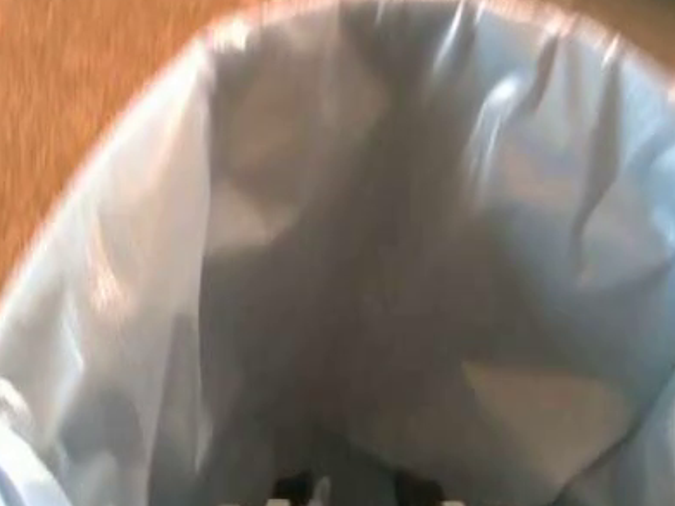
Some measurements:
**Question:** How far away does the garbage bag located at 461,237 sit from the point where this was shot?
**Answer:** Approximately 7.4 in.

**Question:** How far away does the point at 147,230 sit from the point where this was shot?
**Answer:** Approximately 5.1 in.

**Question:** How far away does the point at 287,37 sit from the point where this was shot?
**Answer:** Approximately 6.1 in.

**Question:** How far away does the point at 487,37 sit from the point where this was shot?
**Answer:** Approximately 6.6 in.

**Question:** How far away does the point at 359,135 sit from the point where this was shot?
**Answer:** Approximately 6.9 in.

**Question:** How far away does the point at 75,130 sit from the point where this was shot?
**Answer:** Approximately 17.5 in.

